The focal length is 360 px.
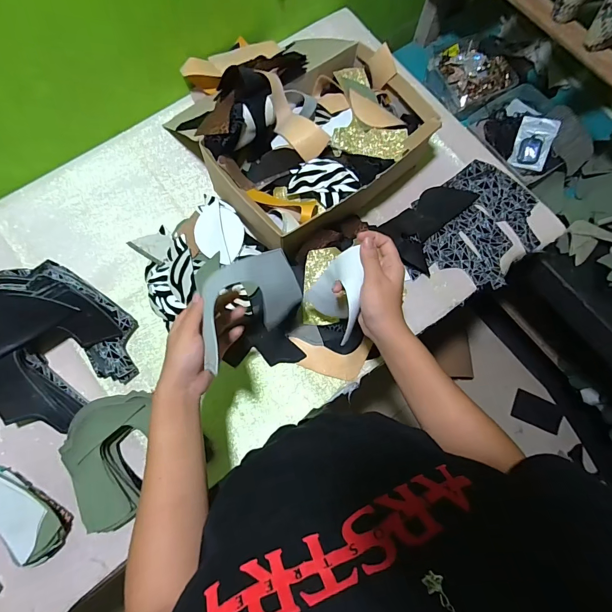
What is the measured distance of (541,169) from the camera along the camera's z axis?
74.5cm

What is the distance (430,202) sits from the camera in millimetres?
637

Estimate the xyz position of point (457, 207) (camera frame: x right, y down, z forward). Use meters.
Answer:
(0.265, -0.170, 0.641)

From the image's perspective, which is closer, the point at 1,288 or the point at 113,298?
the point at 1,288

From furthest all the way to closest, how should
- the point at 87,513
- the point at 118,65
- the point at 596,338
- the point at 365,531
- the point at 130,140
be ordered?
the point at 596,338
the point at 130,140
the point at 118,65
the point at 87,513
the point at 365,531

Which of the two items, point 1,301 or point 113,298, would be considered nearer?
point 1,301

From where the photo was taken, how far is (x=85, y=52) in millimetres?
534

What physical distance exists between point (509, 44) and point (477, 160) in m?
0.50

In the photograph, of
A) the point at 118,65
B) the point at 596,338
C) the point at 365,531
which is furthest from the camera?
the point at 596,338

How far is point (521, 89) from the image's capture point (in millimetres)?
794

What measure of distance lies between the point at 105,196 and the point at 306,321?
40.5 cm

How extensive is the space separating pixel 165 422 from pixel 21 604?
36.8 centimetres

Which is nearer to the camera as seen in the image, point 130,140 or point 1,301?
point 1,301

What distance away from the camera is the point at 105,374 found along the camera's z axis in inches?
21.13

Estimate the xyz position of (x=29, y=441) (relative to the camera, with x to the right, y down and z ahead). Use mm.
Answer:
(-461, 227, 591)

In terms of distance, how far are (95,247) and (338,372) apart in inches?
17.62

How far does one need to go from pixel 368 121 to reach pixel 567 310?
577 mm

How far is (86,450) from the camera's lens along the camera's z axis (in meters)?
0.47

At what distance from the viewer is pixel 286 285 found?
1.393ft

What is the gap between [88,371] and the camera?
0.56 meters

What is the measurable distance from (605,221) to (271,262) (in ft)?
2.51

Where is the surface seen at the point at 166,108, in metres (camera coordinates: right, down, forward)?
(-0.253, -0.356, 0.668)

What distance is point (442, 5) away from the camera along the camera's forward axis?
0.84m
